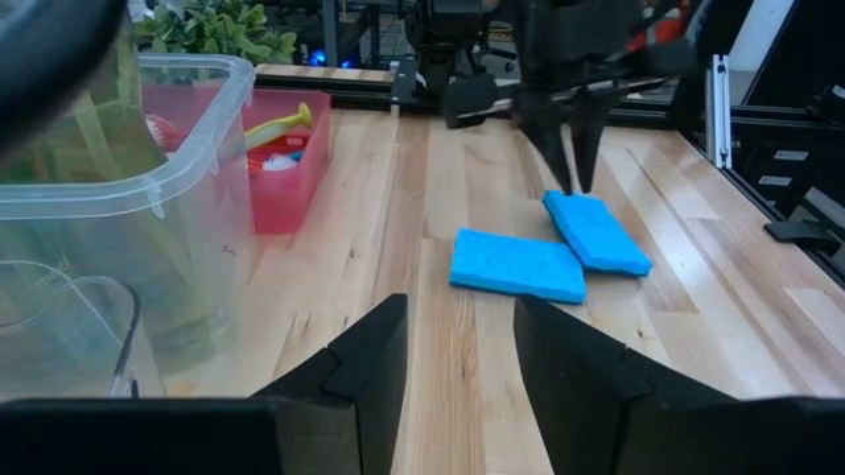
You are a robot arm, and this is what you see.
**How far is the blue sponge located at (503,264) beyond where the jaws currently end, along the gripper axis? A rough figure will do. Tell me briefly.**
220 millimetres in the pointing direction.

**Which side would I find the blue sponge located at (503,264) on relative to my fingers, left or right? Tell me briefly.**
Right.

